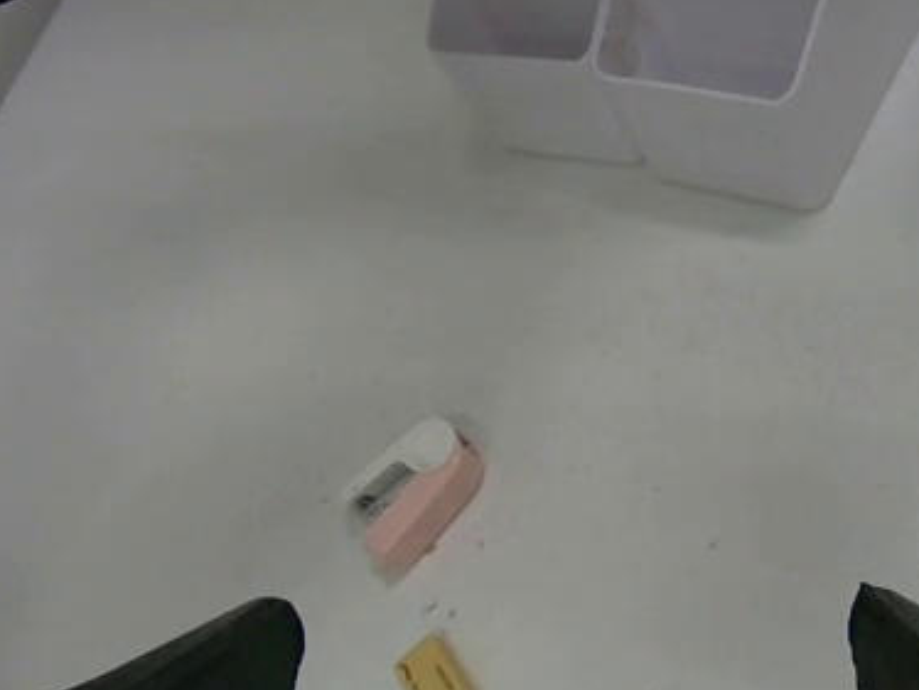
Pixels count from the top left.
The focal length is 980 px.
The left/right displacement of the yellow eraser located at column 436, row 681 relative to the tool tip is 6.3 centimeters to the left.
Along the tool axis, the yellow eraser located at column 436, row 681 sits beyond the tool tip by 11.3 centimeters.
